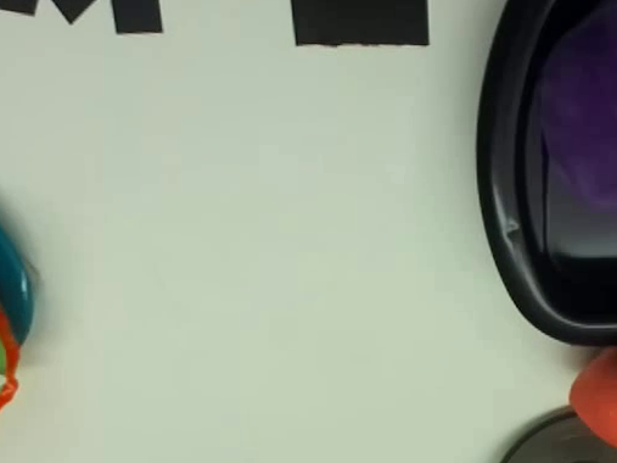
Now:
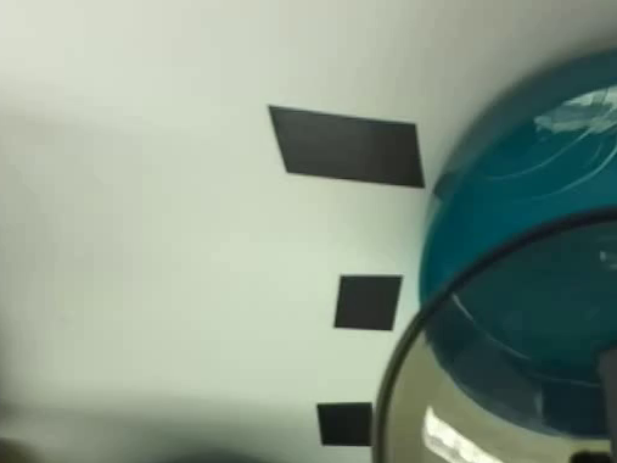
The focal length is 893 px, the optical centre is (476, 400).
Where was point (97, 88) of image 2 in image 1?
out of view
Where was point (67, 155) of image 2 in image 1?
out of view
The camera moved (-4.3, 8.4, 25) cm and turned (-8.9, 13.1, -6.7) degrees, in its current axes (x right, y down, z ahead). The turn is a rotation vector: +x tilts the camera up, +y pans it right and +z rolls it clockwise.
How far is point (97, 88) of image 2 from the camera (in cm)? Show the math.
Same point in image 1: out of view, so can't triangulate
Depth by eye ≈ 21.5 cm
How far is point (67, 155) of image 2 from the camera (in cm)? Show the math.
Same point in image 1: out of view, so can't triangulate
Depth by eye ≈ 22.6 cm
